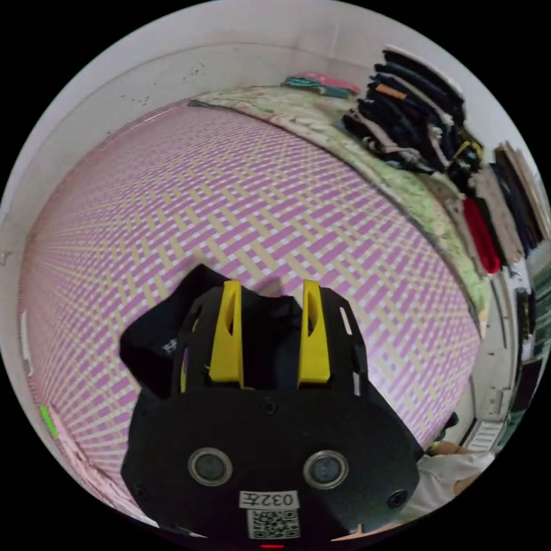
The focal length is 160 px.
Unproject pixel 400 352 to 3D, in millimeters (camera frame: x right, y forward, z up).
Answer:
(165, 168, -95)

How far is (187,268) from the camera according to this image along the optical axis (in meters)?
0.187

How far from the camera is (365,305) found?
188 millimetres

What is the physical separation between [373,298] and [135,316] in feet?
1.035

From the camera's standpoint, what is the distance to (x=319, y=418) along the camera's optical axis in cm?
4.2

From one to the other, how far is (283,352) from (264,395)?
105mm

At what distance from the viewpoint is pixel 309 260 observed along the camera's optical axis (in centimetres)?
20.3

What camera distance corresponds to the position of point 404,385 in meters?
0.151

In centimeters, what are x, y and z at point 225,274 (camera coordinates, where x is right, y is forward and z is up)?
(-6.2, 18.9, 0.9)

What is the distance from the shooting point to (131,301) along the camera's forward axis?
16.5 centimetres

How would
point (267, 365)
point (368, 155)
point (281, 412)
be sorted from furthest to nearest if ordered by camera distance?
point (368, 155), point (267, 365), point (281, 412)

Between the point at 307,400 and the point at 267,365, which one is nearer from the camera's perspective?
the point at 307,400

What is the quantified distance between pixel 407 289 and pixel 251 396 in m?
0.262

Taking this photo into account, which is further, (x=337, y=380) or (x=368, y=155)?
(x=368, y=155)

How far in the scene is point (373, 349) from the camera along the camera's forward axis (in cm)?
16.9

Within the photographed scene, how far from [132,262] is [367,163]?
1.695 ft

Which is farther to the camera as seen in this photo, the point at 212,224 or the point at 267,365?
the point at 212,224

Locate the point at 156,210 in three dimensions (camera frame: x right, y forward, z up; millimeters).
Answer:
(-209, 218, 123)

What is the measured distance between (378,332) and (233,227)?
0.238 meters

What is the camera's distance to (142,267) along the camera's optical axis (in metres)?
0.183

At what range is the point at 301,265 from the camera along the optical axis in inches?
7.87

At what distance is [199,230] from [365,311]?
0.813 feet

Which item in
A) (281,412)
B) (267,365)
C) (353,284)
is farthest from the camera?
(353,284)
